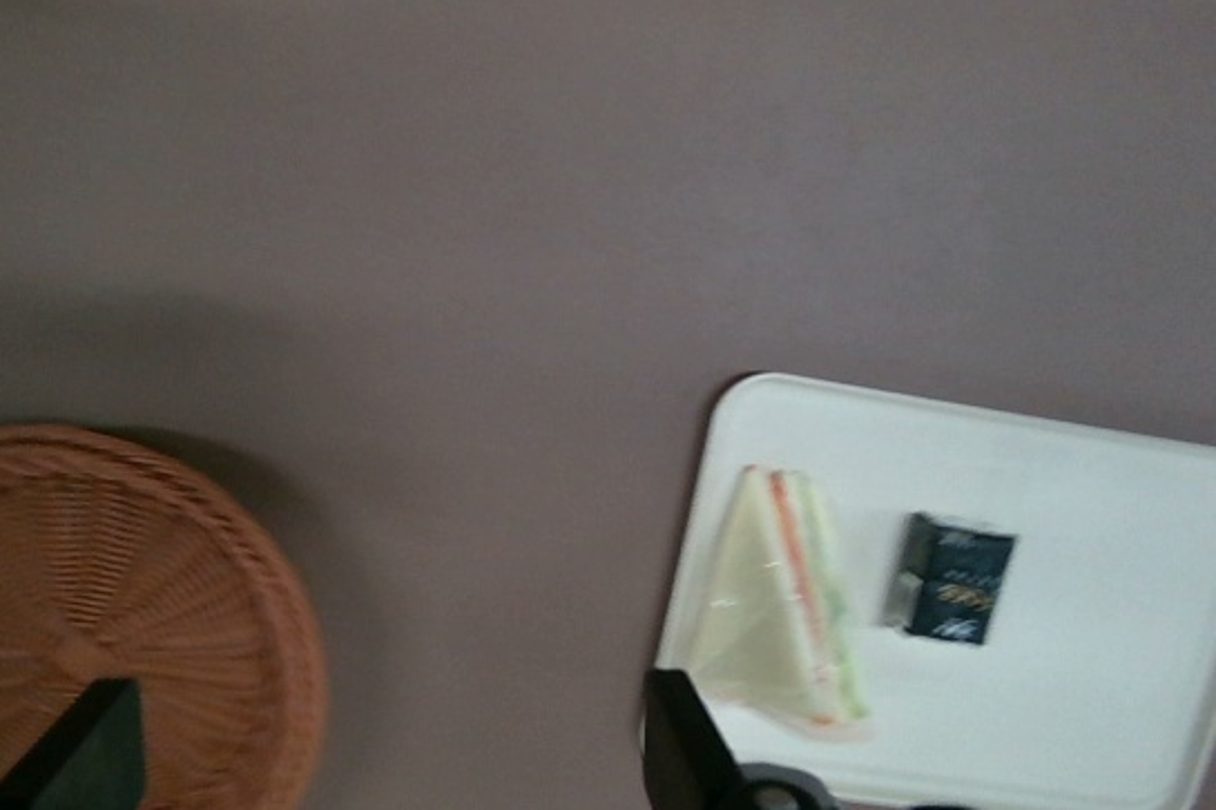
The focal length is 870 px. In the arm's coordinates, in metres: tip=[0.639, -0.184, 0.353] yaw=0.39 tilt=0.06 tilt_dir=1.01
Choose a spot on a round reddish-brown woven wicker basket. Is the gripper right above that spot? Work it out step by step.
Round reddish-brown woven wicker basket: pixel (36, 630)
Spot straight below the gripper: (457, 406)
Error right in the picture ≈ -0.251 m
Error up in the picture ≈ -0.128 m
Picture right, in the arm's axes = (cos(yaw), sin(yaw)) = (cos(0.39), sin(0.39)) = (0.925, 0.380)
Picture up, in the arm's axes = (-sin(yaw), cos(yaw)) = (-0.380, 0.925)
Move = error right · picture right + error up · picture up = -0.251 · (0.925, 0.380) + (-0.128) · (-0.380, 0.925) = (-0.184, -0.214) m
Target = tip + move = (0.639, -0.184) + (-0.184, -0.214) = (0.455, -0.398) m
Length of the move = √((-0.184)² + (-0.214)²) = 0.282 m
Lined up (within 0.02 m)? 0.282 ≥ 0.02, so no
